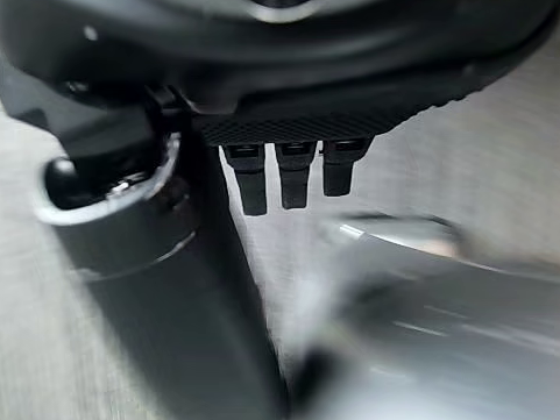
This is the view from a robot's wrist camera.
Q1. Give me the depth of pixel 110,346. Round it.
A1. Approximately 26 inches.

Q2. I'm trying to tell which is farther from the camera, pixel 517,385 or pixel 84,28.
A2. Pixel 517,385 is further.

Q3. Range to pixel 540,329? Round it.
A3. That's 5 inches.

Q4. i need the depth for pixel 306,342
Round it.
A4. I'd estimate 4 inches.

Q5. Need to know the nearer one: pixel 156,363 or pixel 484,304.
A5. Pixel 156,363.

